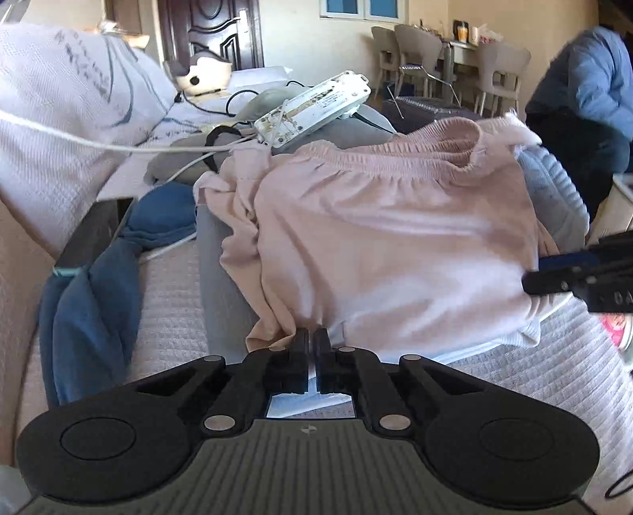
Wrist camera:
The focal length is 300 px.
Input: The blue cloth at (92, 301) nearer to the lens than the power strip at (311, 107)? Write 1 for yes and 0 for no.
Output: 1
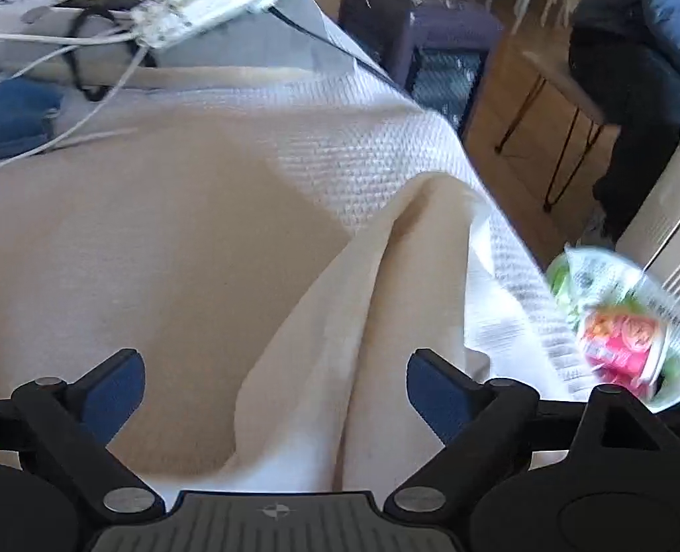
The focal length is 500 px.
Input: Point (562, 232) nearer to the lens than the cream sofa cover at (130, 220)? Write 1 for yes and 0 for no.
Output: 0
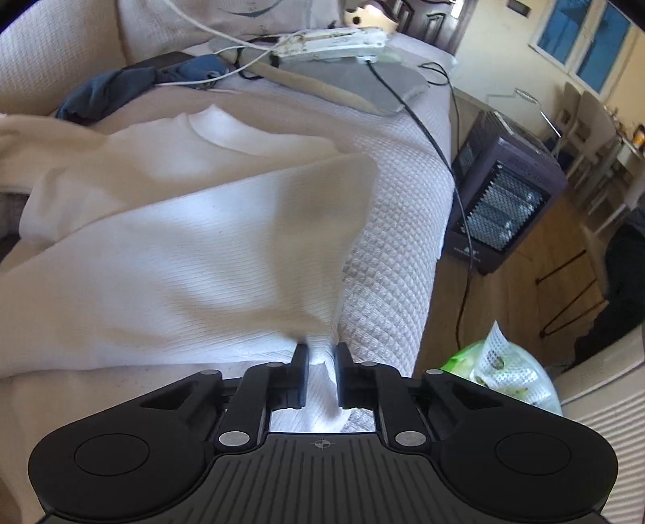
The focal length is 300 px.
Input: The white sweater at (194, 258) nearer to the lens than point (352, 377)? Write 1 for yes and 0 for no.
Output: 0
